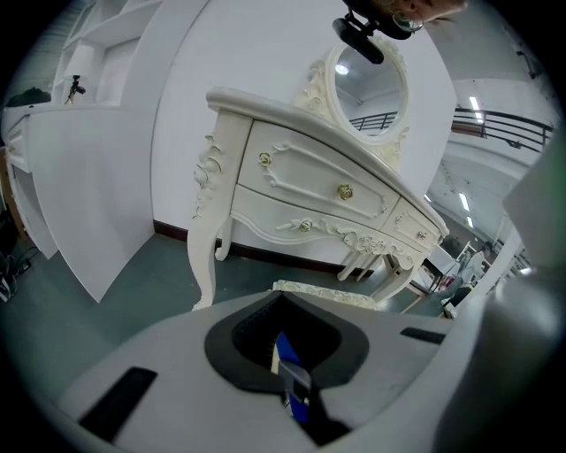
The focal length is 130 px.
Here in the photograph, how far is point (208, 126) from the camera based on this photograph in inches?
19.36

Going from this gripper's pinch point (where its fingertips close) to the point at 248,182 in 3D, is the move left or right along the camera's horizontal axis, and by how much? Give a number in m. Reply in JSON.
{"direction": "left", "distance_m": 0.069}

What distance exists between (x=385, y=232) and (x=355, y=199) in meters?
0.187

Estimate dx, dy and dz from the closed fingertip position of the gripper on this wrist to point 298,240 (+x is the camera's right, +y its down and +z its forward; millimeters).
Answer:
(30, -22, 192)

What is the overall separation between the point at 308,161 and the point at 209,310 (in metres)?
0.234

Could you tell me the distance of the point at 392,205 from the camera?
308 millimetres

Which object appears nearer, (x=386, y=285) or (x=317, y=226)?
(x=317, y=226)

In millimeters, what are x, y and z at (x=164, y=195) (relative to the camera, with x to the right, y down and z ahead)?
(-685, -180, 631)

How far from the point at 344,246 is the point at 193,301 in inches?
40.20

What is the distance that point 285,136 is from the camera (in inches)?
7.52

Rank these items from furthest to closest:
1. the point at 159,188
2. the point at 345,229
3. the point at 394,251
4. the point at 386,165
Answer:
the point at 159,188
the point at 394,251
the point at 345,229
the point at 386,165

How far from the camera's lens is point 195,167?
0.584m

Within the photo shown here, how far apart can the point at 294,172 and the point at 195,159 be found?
62.1cm

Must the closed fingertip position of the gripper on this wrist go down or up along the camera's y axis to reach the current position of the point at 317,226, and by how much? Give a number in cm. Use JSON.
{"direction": "up", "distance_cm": 5.2}

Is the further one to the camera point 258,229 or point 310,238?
point 310,238

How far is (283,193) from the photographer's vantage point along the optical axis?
9.31 inches

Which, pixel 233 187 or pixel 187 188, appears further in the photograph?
pixel 187 188

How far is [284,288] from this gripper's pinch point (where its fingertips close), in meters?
0.216

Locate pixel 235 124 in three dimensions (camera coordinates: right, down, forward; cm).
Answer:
(-7.7, -17.2, 18.7)

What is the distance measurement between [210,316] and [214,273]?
38.6cm

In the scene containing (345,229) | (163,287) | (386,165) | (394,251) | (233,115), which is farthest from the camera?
(163,287)

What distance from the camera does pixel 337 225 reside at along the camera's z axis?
1.001 ft

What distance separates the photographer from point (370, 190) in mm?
271

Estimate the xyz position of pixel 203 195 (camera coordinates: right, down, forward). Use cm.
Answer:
(-15.6, -6.1, 24.3)

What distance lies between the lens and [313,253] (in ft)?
3.142

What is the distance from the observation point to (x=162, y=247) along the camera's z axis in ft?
2.207

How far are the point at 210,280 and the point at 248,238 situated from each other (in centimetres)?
47.7
